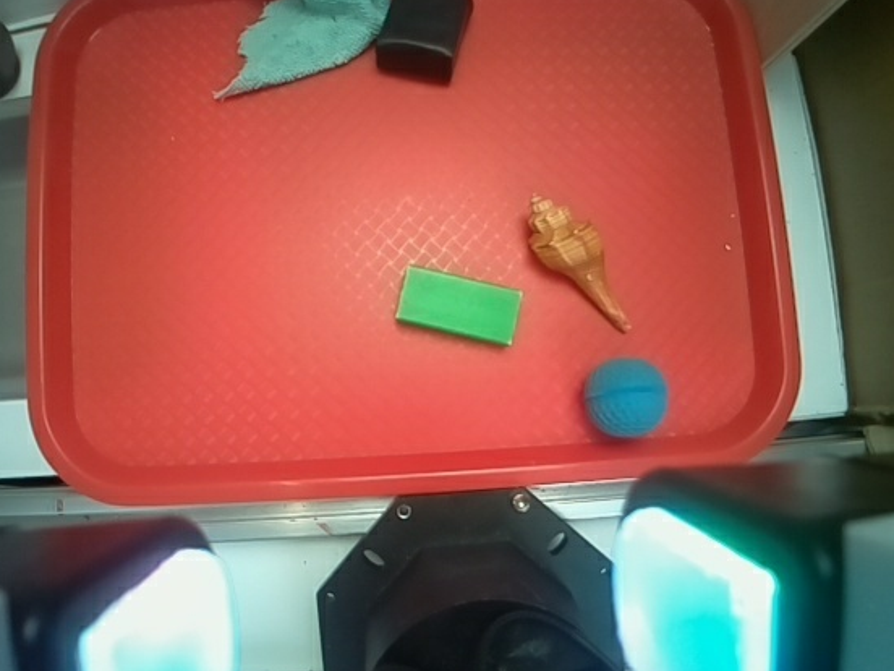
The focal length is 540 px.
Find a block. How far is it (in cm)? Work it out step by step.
Position in the image: (425, 29)
Edge pixels: (385, 17), (462, 41)
Size in the image = sqrt((462 - 385)^2 + (41 - 17)^2) = 81 px
Actual size: about 4.3 cm
Distance = focal length * actual size / size in the image = 540 * 4.3 / 81 = 28.7 cm
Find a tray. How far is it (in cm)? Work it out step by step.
Position in the image: (230, 370)
Edge pixels: (28, 235), (784, 235)
Size in the image = 784 - 28 = 756 px
Actual size: about 40.7 cm
Distance = focal length * actual size / size in the image = 540 * 40.7 / 756 = 29.1 cm
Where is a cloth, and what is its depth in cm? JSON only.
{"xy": [311, 29], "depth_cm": 28.9}
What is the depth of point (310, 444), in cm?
27.9
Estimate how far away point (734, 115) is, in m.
0.293
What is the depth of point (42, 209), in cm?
27.5
